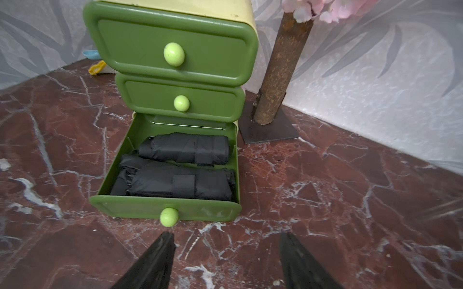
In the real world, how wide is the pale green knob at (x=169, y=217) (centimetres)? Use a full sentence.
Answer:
The estimated width of the pale green knob at (x=169, y=217) is 2.5 centimetres.
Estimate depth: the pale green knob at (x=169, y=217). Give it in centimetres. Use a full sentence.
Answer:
In this image, the depth of the pale green knob at (x=169, y=217) is roughly 21.6 centimetres.
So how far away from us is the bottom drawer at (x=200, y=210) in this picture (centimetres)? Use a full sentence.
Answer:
The camera is separated from the bottom drawer at (x=200, y=210) by 22.5 centimetres.
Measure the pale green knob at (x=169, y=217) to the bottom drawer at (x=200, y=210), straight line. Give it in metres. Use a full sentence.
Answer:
The actual distance between the pale green knob at (x=169, y=217) and the bottom drawer at (x=200, y=210) is close to 0.041 metres.
